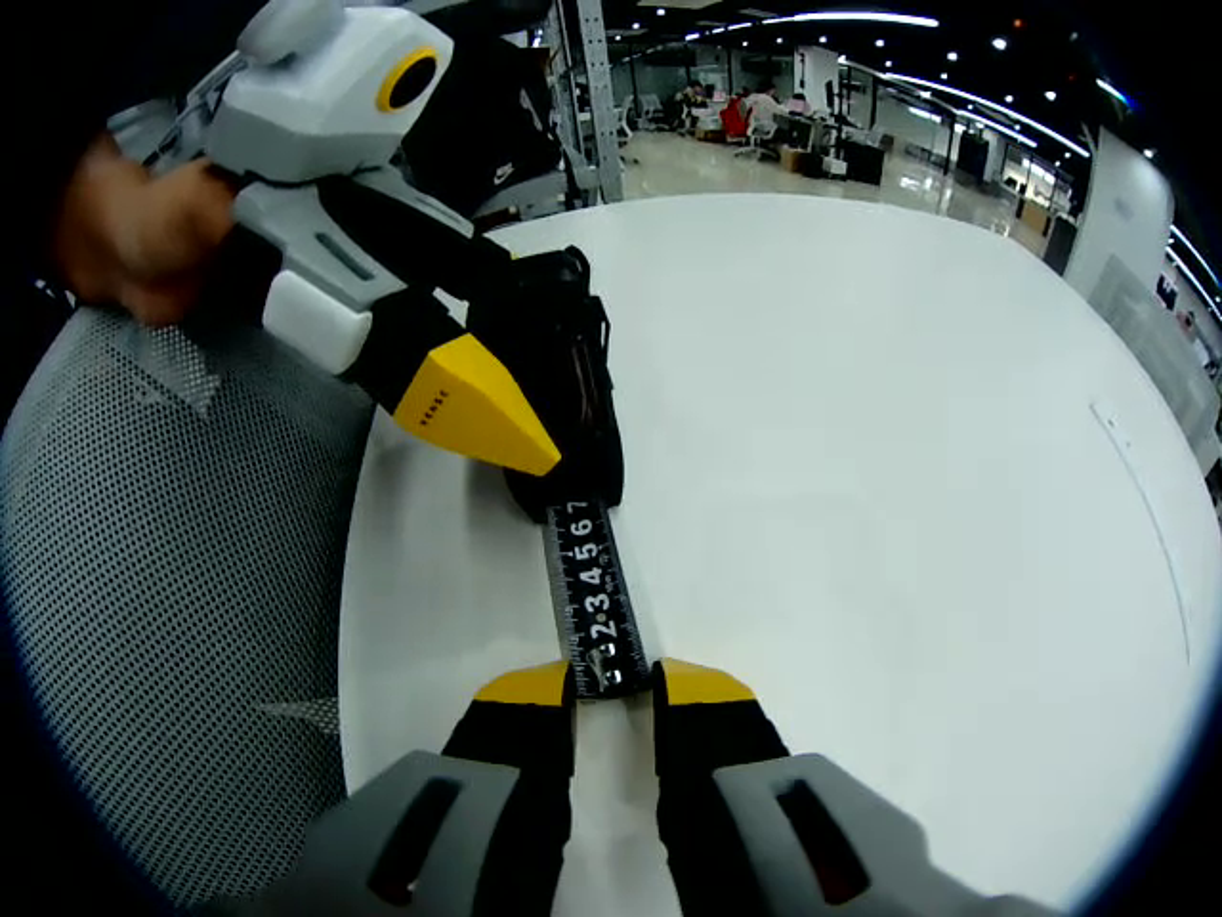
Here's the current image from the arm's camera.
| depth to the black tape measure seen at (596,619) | 11.9 centimeters. |
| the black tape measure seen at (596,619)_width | 2.4 centimeters. |
